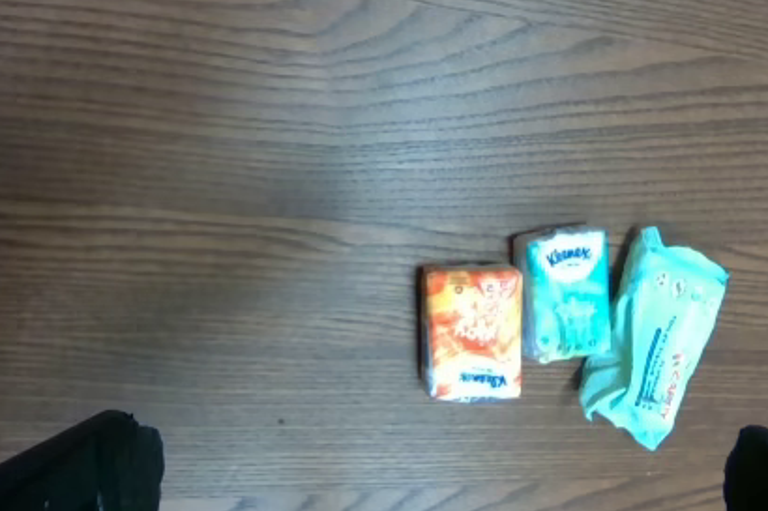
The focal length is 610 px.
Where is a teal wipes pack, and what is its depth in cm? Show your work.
Pixel: (671, 283)
Edge pixels: (618, 425), (687, 249)
Size in the image = √((687 − 618)² + (425 − 249)²) = 189 px
Real size ≈ 11.7 cm
Depth = focal length × real size / size in the image = 610 × 11.7 / 189 = 37.8 cm
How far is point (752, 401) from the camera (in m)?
0.427
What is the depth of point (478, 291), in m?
0.328
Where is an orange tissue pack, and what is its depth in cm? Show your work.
Pixel: (471, 296)
Edge pixels: (470, 266), (475, 398)
Size in the image = √((475 − 470)² + (398 − 266)²) = 132 px
Real size ≈ 7.6 cm
Depth = focal length × real size / size in the image = 610 × 7.6 / 132 = 35.1 cm
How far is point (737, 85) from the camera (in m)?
0.387
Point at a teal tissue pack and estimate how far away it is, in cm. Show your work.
Pixel: (559, 255)
Edge pixels: (558, 228), (571, 357)
Size in the image = √((571 − 558)² + (357 − 228)²) = 130 px
Real size ≈ 7.5 cm
Depth = focal length × real size / size in the image = 610 × 7.5 / 130 = 35.2 cm
